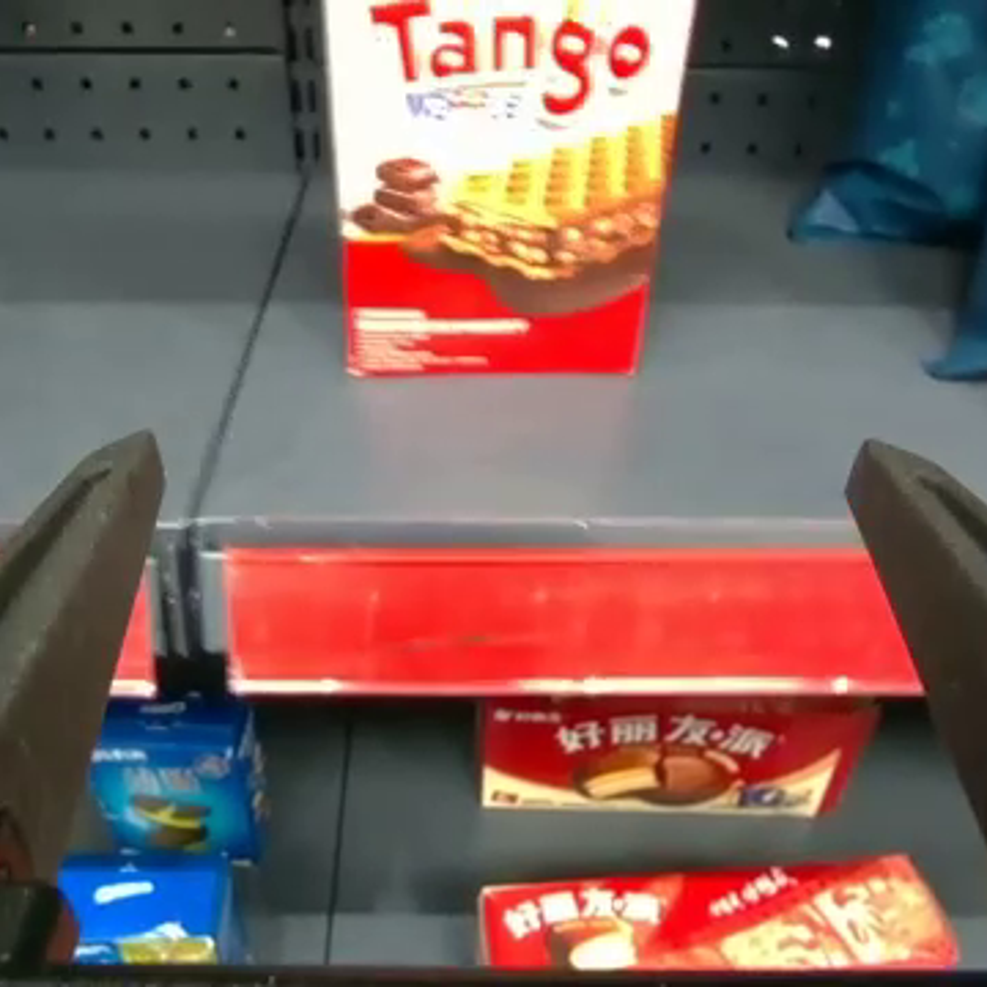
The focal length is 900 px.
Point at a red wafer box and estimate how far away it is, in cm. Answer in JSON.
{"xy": [801, 917], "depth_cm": 49.4}
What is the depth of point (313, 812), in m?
0.66
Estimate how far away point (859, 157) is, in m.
0.43
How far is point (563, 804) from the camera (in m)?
0.67
